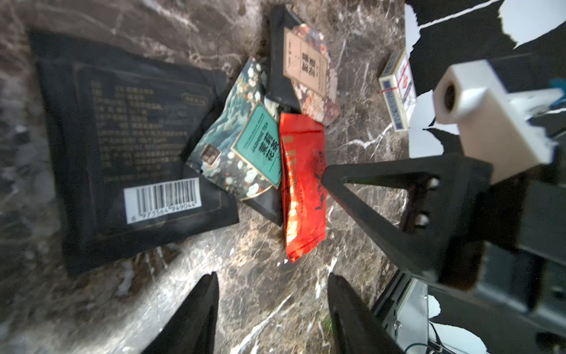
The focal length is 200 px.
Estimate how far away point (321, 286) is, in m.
0.20
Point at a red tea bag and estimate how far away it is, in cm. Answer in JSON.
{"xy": [301, 132], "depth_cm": 15.4}
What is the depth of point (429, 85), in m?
0.38
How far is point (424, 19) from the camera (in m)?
0.37
